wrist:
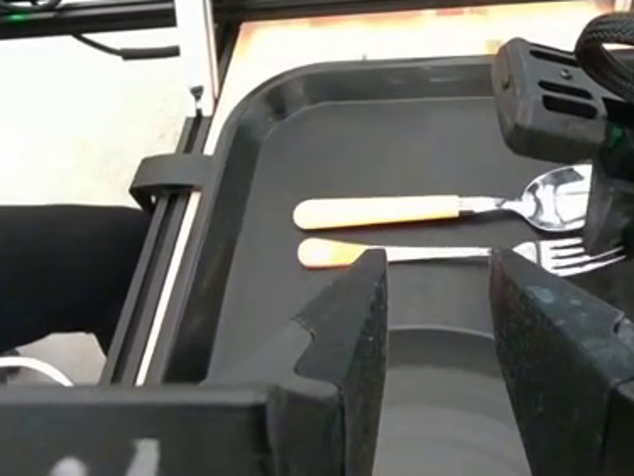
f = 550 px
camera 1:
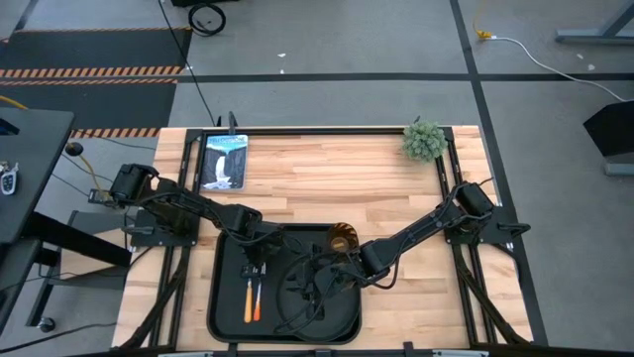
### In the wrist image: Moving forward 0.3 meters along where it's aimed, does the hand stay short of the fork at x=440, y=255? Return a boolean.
False

